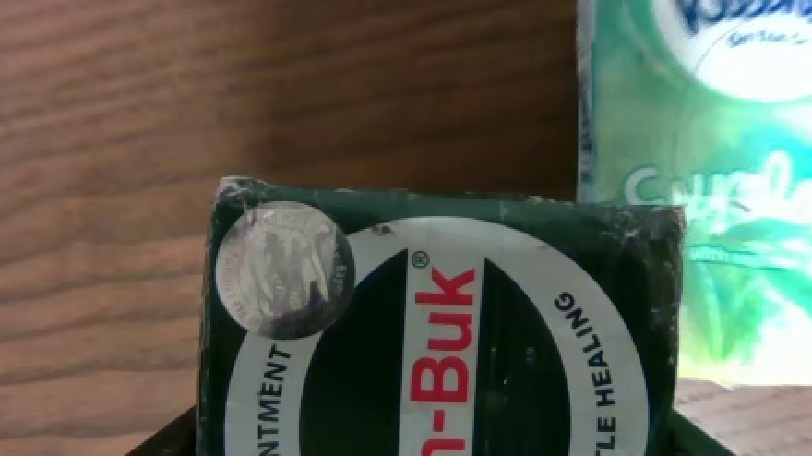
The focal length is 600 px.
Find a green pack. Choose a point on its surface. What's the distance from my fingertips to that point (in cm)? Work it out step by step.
Where the fingertips would meet: at (413, 436), depth ≈ 9.5 cm
Green pack: at (441, 331), depth ≈ 7.7 cm
Ahead = object depth − fingertip depth = 7.7 − 9.5 = -1.8 cm
Right of the fingertips ≈ 0.4 cm
Down from the fingertips ≈ -2.0 cm
Total distance = √(ahead² + right² + down²) = √((-1.8)² + 0.4² + (-2.0)²) = 2.7 cm
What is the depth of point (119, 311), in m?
0.15
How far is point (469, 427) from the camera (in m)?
0.08
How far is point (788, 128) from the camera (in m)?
0.09
